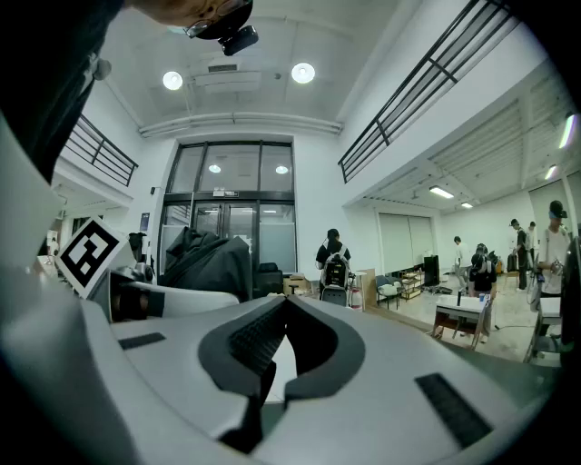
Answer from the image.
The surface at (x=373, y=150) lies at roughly 7.2 ft from the camera.
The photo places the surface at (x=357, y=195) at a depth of 8.6 ft.
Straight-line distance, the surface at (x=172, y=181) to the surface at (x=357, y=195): 15.4 ft.
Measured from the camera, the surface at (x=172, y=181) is 9.9 ft away.
